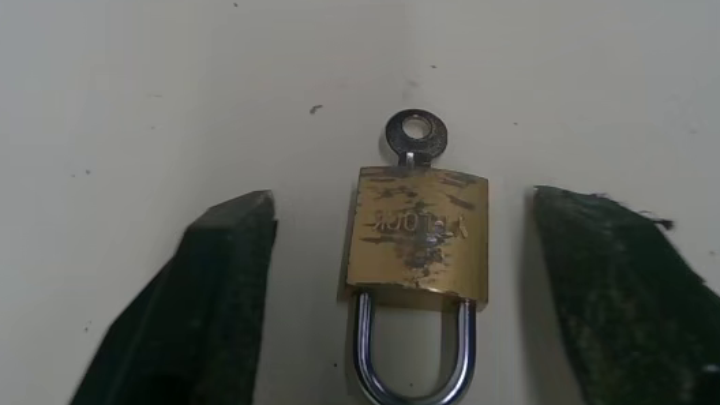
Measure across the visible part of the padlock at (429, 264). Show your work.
Physical span ≈ 2.4 cm
Edge pixels: (348, 264), (487, 264)
Span in the image = 487 − 348 = 139 px
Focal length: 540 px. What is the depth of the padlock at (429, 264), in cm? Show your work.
Distance from the camera = focal length × physical span / span in the image = 540 × 2.4 / 139 = 9.3 cm
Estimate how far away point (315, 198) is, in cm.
10.7
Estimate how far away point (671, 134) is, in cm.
11.1
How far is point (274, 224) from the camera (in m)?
0.103
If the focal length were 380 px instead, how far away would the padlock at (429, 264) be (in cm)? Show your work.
Distance from the camera = focal length × physical span / span in the image = 380 × 2.4 / 139 = 6.6 cm
